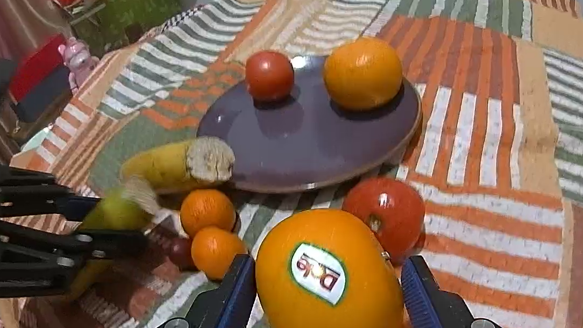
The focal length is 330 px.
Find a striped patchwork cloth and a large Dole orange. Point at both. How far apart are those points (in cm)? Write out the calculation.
Striped patchwork cloth: at (561, 228), depth ≈ 17.5 cm
Large Dole orange: at (325, 281), depth ≈ 9.5 cm
Gap in the image plane ≈ 15.2 cm
Depth gap = 17.5 - 9.5 = 8.0 cm
Distance = √(gap in the image plane² + depth gap²) = √(15.2² + 8.0²) = 17.2 cm
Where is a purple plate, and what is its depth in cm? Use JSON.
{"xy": [298, 143], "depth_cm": 26.7}
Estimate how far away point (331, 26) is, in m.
0.404
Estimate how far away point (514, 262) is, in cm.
17.2
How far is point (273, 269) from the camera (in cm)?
10.4
